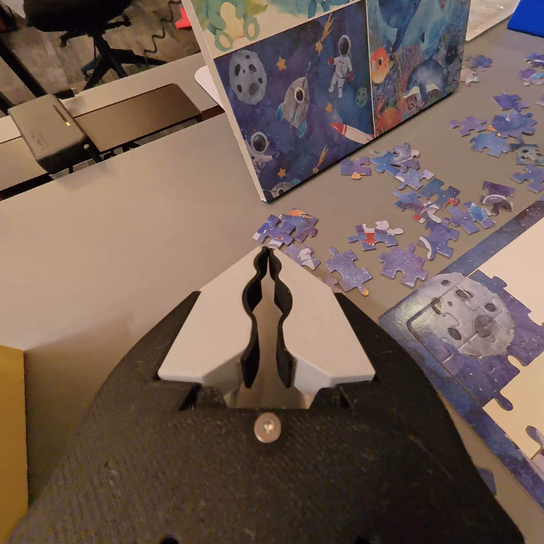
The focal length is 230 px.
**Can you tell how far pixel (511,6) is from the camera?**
Roughly 387 mm

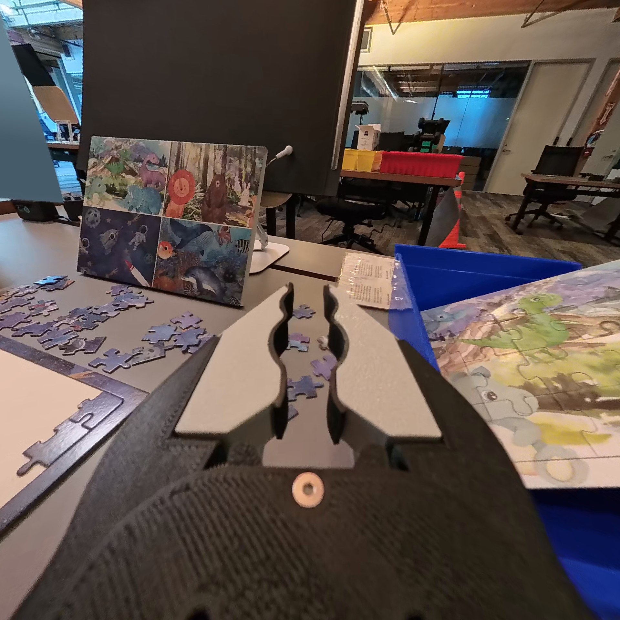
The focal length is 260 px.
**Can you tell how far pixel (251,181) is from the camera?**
Roughly 358 mm

